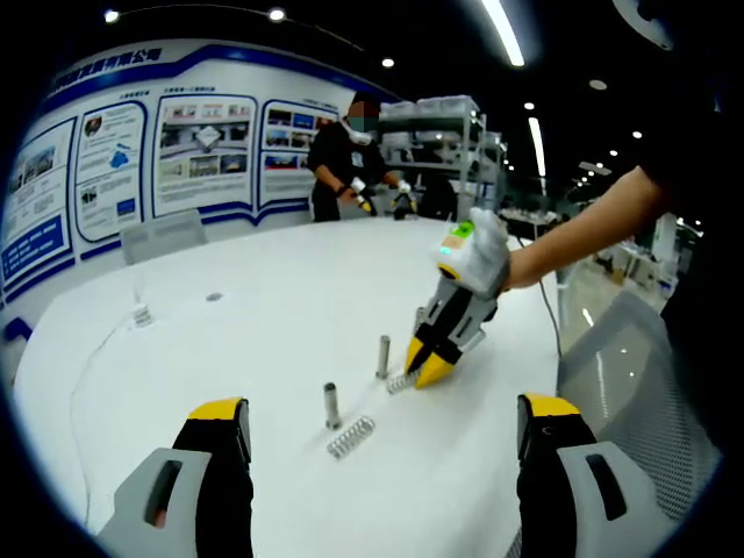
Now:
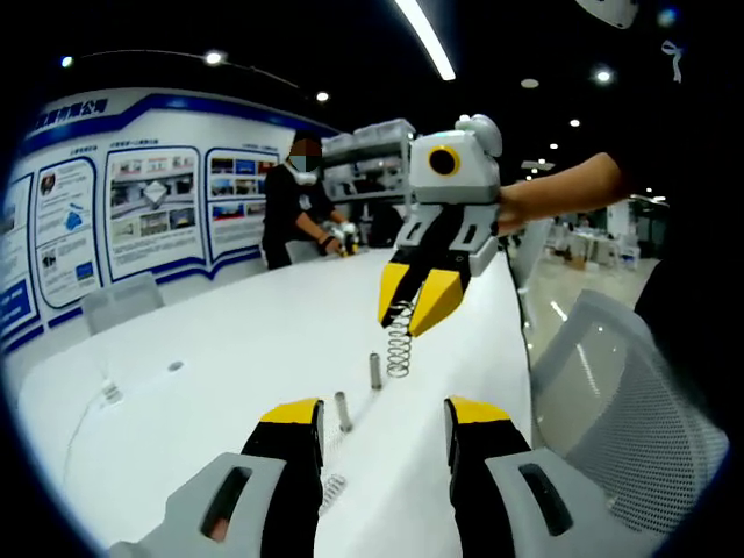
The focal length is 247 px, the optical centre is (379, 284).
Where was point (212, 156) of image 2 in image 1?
[270, 107]
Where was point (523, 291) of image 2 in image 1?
[563, 287]
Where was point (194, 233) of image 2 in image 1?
[244, 178]
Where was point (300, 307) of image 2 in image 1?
[347, 259]
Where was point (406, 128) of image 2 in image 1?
[470, 106]
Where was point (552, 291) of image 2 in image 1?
[587, 298]
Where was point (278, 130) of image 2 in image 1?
[339, 90]
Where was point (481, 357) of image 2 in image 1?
[517, 336]
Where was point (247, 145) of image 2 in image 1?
[306, 101]
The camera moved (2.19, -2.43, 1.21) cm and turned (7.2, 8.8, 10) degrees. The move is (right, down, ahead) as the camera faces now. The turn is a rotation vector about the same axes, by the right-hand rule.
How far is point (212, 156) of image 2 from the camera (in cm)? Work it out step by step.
In image 1: (270, 107)
Lens distortion: too large to triangulate
Depth by eye ≈ 168.1 cm
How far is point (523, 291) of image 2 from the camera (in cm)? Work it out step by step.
In image 1: (563, 287)
Lens distortion: too large to triangulate
Depth by eye ≈ 91.2 cm
